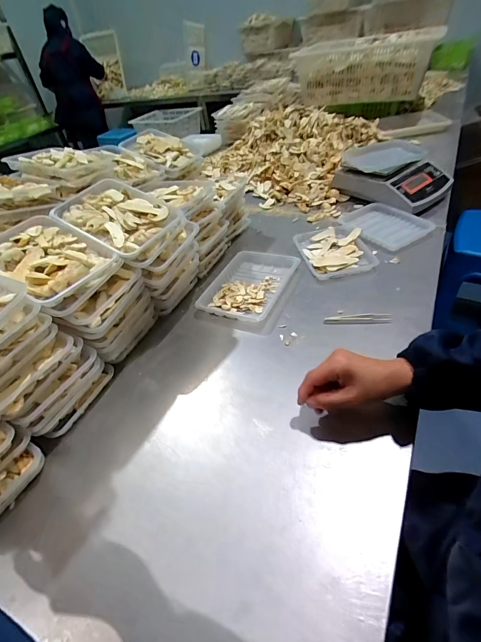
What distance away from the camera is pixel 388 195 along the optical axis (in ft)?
2.661

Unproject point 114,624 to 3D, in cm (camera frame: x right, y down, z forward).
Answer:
(-12.5, 30.0, 32.8)

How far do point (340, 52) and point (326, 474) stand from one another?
4.916 feet

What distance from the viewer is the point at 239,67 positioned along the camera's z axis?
209.5 centimetres

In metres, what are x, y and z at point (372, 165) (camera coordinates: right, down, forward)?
(0.329, -0.388, 0.826)

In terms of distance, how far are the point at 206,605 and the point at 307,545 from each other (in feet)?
0.379

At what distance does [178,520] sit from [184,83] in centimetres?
274.9

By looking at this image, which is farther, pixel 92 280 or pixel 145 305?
pixel 145 305

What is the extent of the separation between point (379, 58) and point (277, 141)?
23.00 inches

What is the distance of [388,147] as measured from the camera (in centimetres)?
88.4

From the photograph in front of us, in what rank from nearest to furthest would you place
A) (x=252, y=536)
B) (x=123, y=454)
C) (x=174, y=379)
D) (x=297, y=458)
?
(x=252, y=536), (x=297, y=458), (x=123, y=454), (x=174, y=379)

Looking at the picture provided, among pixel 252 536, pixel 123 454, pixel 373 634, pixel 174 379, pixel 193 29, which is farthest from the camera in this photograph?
pixel 193 29

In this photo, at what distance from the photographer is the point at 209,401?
500 millimetres

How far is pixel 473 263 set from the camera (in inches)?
43.81

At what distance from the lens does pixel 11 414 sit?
1.362ft

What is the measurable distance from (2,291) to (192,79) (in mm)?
2493

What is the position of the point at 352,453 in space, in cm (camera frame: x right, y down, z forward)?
(14.1, 16.6, 41.7)

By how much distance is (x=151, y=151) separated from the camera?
0.792m

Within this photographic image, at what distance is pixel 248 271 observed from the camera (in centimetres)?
73.4

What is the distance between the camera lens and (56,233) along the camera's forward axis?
517 millimetres

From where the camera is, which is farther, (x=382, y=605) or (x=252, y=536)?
(x=252, y=536)

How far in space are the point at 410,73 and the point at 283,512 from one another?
1529mm
